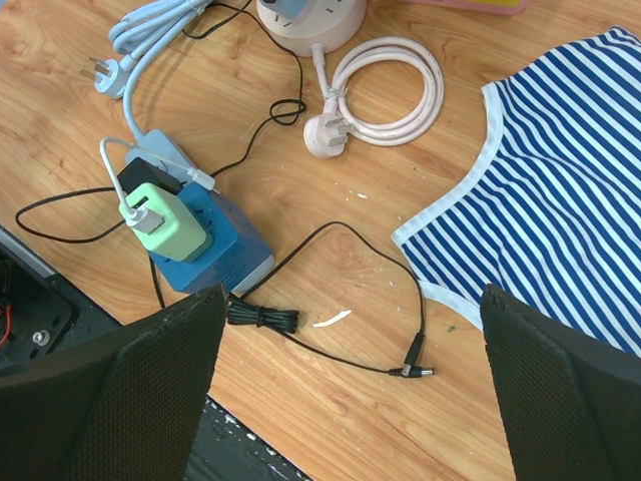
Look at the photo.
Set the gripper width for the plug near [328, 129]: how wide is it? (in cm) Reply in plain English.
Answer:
The width of the plug near [328, 129] is 3.6 centimeters.
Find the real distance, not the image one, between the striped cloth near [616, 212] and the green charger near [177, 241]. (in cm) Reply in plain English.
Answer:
The distance from the striped cloth near [616, 212] to the green charger near [177, 241] is 29.9 centimeters.
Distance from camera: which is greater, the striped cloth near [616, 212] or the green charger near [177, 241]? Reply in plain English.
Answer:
Ranking the striped cloth near [616, 212] and the green charger near [177, 241] by depth, the farther comes out as the striped cloth.
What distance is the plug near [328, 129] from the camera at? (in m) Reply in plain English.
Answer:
The distance from the camera to the plug near [328, 129] is 0.359 meters.
